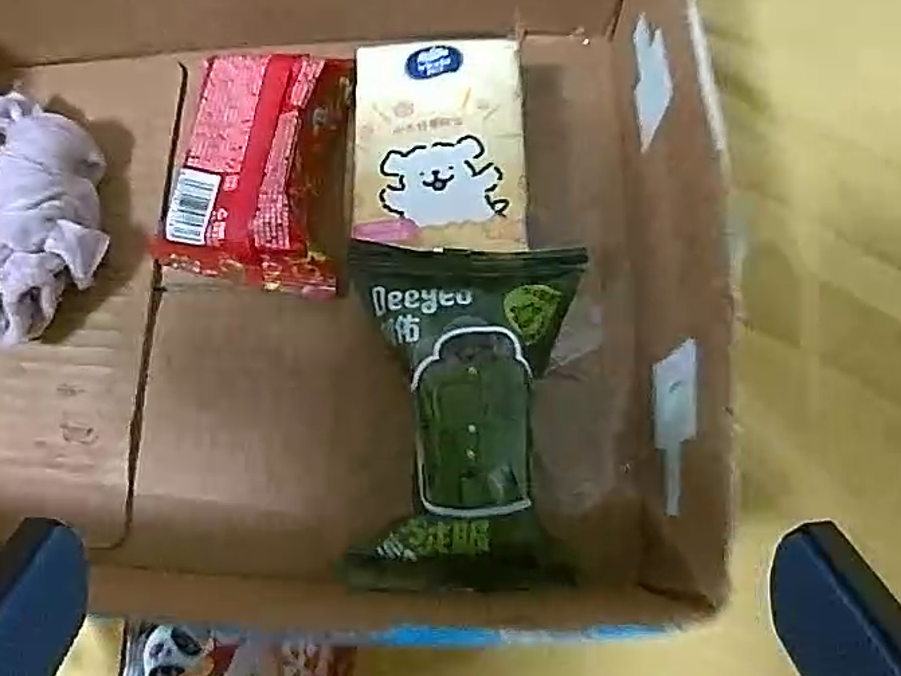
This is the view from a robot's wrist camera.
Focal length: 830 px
### If the left and right halves of the photo were swapped, would the purple cloth at <47, 235> end up in the left half?
no

### Would nudging the camera leftward bring the red pack at <257, 157> closer to the middle of the view?
yes

